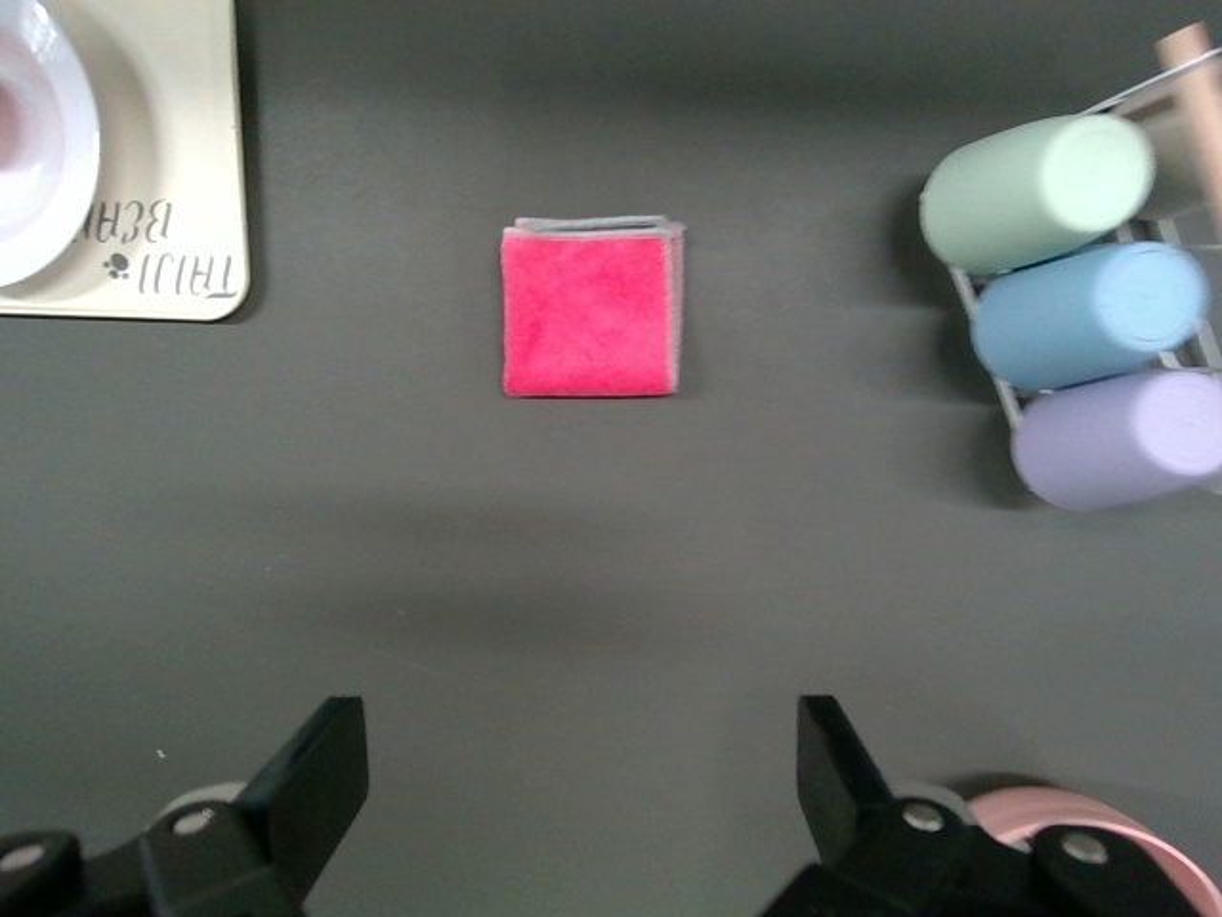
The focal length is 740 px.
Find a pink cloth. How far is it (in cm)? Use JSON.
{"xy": [592, 285], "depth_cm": 50.1}
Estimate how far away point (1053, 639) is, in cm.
53.1
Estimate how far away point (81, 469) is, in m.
0.58
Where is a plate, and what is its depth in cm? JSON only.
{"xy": [48, 106], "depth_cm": 53.3}
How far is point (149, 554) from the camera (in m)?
0.59
